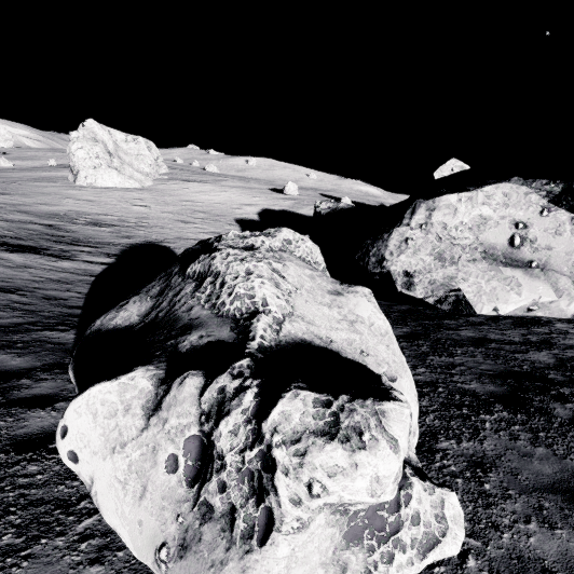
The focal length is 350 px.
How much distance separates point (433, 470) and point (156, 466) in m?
3.50

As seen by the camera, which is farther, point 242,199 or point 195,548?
point 242,199

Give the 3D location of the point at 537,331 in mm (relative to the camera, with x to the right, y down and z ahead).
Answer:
(9375, 1670, 12276)

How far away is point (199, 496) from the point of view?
101 inches

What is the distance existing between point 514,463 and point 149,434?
4.92m

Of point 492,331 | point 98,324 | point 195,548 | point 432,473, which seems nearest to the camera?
point 195,548

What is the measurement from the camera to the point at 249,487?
2.30 meters

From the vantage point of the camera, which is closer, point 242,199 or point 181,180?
point 242,199

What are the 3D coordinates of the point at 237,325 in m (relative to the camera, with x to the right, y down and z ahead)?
(-0.54, 0.44, 3.95)

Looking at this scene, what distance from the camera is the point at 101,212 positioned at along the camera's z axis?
30418mm

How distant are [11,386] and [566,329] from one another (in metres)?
16.8

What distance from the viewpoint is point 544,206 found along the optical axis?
39.7ft

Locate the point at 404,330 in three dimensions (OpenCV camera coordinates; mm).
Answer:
(3931, 1462, 11259)

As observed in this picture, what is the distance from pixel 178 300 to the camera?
4.83 m

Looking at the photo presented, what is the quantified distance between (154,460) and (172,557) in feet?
2.24

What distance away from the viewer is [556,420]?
19.9 feet

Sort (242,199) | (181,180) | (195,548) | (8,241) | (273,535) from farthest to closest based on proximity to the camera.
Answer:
1. (181,180)
2. (242,199)
3. (8,241)
4. (195,548)
5. (273,535)

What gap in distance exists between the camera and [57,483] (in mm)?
3621

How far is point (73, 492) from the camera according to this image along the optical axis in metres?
3.54

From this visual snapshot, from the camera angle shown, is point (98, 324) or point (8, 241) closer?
point (98, 324)

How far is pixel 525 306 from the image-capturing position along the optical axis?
11878 millimetres

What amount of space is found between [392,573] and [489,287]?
12.2 meters

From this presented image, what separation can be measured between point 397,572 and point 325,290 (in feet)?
12.3
